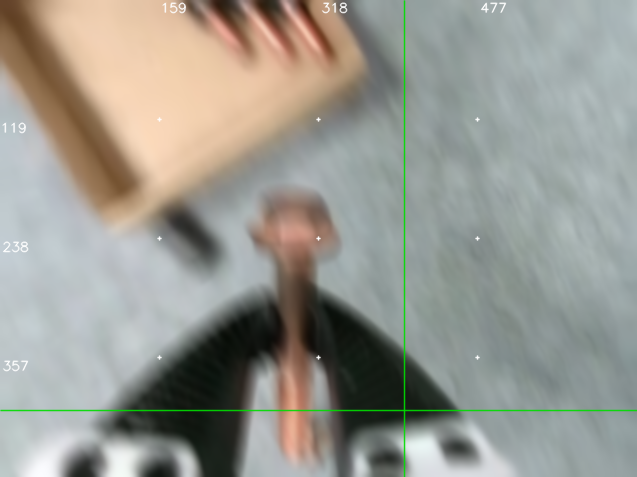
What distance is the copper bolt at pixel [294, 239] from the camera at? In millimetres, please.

Seen from the camera, the copper bolt at pixel [294, 239] lies at a depth of 114 millimetres.

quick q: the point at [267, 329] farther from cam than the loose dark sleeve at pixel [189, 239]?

No.

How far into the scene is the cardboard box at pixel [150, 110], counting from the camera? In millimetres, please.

The scene depth at the cardboard box at pixel [150, 110] is 275 millimetres.

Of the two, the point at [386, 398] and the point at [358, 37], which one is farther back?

As for the point at [386, 398] and the point at [358, 37], the farther away is the point at [358, 37].

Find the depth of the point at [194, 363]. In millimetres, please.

The picture puts the point at [194, 363] at a depth of 101 millimetres.

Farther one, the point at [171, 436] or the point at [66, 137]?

Comparing the point at [66, 137] and the point at [171, 436], the more distant object is the point at [66, 137].

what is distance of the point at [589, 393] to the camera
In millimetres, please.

From the lens, the point at [589, 393] is about 254 millimetres away.

